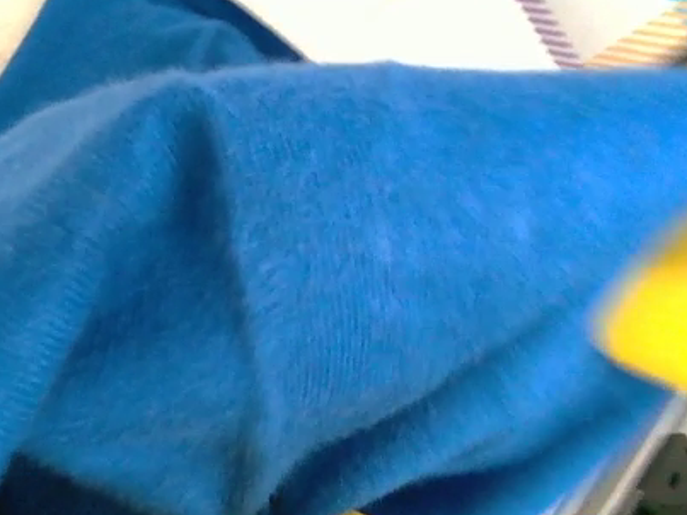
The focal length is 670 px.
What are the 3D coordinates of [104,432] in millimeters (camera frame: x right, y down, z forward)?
(-22, 16, 58)

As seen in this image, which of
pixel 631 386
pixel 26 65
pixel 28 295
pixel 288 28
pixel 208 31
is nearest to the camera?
pixel 28 295

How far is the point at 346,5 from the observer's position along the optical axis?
0.469 metres

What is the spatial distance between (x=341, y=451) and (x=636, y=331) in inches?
1.76

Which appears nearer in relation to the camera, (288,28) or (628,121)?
(628,121)

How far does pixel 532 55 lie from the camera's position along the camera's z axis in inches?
23.58

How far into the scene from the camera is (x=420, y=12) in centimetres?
51.8

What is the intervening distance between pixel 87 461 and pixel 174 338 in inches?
0.55

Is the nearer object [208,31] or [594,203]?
[594,203]

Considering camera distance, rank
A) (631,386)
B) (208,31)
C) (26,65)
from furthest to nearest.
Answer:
(208,31), (26,65), (631,386)

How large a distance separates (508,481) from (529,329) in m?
0.030

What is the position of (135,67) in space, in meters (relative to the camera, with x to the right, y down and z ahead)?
(-0.101, -0.092, 0.319)

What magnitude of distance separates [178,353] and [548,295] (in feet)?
0.121

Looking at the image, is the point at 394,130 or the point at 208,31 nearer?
the point at 394,130

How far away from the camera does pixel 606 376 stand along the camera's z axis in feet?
0.304

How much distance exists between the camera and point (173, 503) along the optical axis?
0.202ft

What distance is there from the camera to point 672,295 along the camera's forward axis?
86 millimetres

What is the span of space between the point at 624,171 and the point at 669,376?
0.117 ft

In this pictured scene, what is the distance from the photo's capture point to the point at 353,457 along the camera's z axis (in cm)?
6.9

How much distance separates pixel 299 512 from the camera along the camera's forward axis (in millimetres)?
74

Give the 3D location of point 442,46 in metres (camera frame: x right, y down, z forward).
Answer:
(0.073, -0.158, 0.520)

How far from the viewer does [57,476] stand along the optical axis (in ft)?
0.200

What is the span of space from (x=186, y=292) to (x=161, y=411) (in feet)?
0.037
